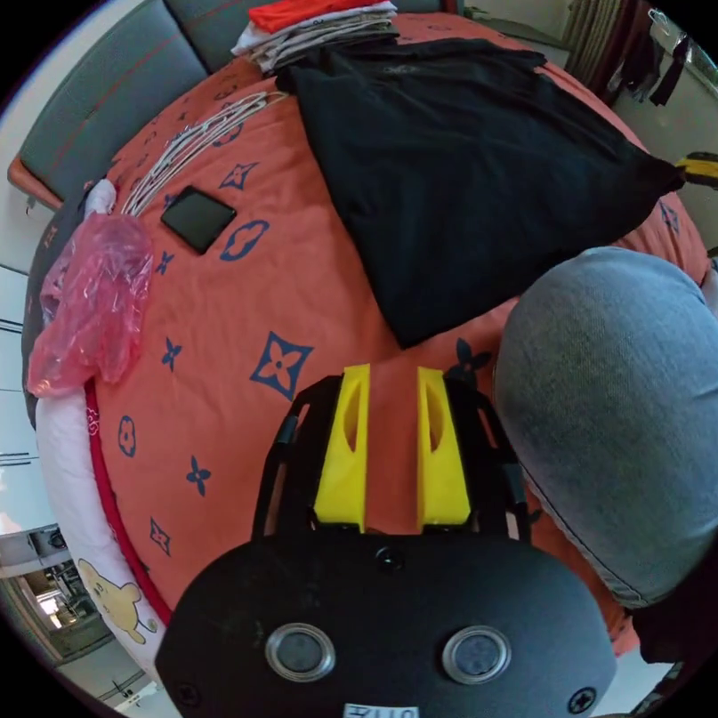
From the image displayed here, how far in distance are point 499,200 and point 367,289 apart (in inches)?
7.06

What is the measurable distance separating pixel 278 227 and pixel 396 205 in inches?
5.51

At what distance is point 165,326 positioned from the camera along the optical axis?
290 millimetres

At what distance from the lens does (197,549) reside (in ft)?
0.777

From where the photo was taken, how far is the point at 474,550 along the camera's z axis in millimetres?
43

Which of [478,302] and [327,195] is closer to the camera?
[478,302]

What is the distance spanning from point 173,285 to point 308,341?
25.0 centimetres

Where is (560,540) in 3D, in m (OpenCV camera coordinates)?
(0.204, 0.189, 0.158)

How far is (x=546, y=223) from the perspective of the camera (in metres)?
0.199

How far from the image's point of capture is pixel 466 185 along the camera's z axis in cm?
21.9

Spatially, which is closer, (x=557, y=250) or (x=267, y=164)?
(x=557, y=250)

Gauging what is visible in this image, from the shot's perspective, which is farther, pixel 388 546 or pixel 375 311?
pixel 375 311

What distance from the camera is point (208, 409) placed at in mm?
252

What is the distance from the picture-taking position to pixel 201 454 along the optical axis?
0.813 feet

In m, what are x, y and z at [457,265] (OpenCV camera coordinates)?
(0.090, -0.088, 0.211)

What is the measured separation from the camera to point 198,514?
24.1 centimetres

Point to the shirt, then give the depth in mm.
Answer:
(457,164), 224 mm

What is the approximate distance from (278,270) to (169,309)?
0.610 feet
